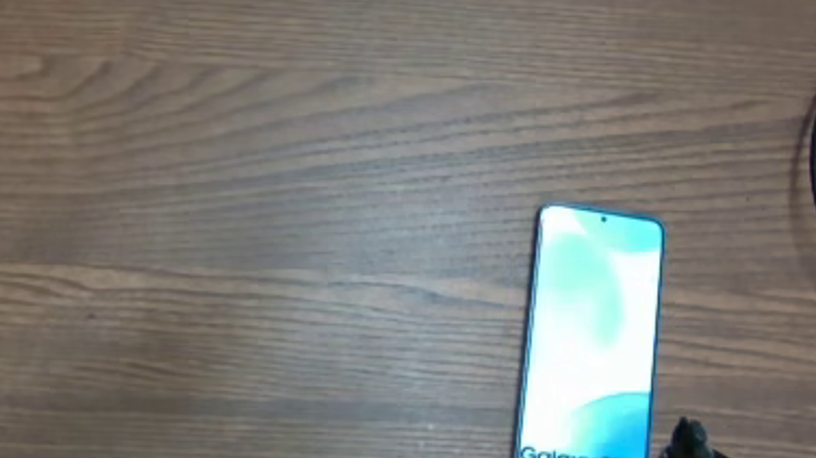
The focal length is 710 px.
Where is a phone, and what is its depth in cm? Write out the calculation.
Pixel: (584, 409)
Endpoints: (525, 341), (654, 355)
Apparent span = √((654 − 525)² + (355 − 341)²) = 130 px
Physical span ≈ 7.5 cm
Depth = focal length × physical span ÷ apparent span = 710 × 7.5 ÷ 130 = 41.0 cm
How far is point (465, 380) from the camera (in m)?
0.40
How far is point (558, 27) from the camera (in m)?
0.44
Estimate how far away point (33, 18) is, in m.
0.42
